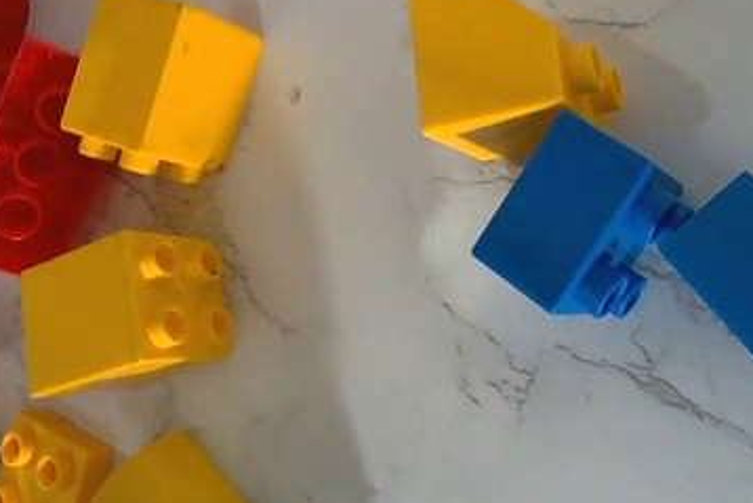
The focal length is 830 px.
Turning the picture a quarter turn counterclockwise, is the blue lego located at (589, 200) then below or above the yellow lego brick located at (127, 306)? Above
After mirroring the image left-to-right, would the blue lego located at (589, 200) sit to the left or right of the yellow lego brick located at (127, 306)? Left
